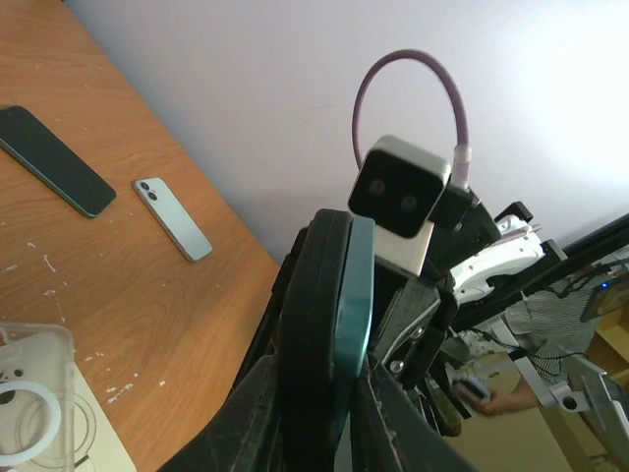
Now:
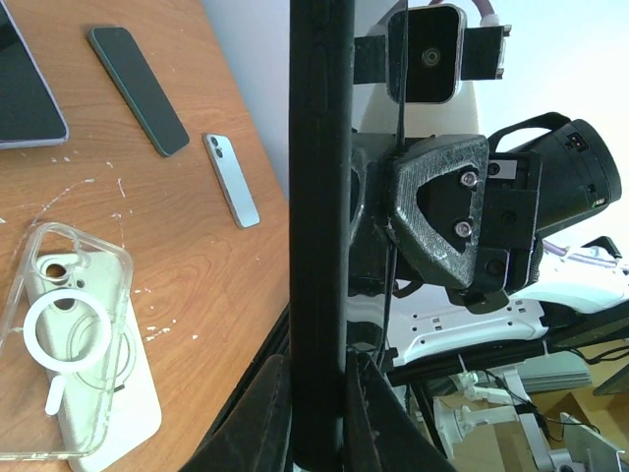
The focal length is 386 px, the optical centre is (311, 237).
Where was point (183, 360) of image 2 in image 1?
[153, 409]
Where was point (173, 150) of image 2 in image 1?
[100, 209]
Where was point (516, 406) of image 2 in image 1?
[510, 354]
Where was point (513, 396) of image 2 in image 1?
[504, 346]
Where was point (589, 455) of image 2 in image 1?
[584, 382]
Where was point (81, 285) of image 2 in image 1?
[19, 374]
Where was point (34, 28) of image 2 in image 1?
out of view
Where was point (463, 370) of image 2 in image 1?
[453, 333]
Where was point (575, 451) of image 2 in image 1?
[574, 380]
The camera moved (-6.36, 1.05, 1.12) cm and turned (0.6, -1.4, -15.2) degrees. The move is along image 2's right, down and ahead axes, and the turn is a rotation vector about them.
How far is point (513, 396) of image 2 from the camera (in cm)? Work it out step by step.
In image 1: (504, 346)
Lens distortion: small
Corrected for the turn = (504, 346) rotated by (-0.6, 1.4, 15.2) degrees = (480, 400)
Disparity in x = 480 − 513 = -33 px
Pixels from centre = 480 − 311 = 169 px
Depth = (focal length × move right − pixels from centre × move ahead) ÷ disparity = (386 × (-6.36) − 169 × 1.12) ÷ (-33) = (-2454.96 − 189.28) ÷ (-33) = -2644.24 ÷ (-33) = 80.1 cm
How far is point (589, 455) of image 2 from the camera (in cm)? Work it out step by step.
In image 1: (584, 382)
Lens distortion: small
Corrected for the turn = (584, 382) rotated by (-0.6, 1.4, 15.2) degrees = (550, 458)
Disparity in x = 550 − 589 = -39 px
Pixels from centre = 550 − 311 = 239 px
Depth = (focal length × move right − pixels from centre × move ahead) ÷ disparity = (386 × (-6.36) − 239 × 1.12) ÷ (-39) = (-2454.96 − 267.68) ÷ (-39) = -2722.64 ÷ (-39) = 69.8 cm
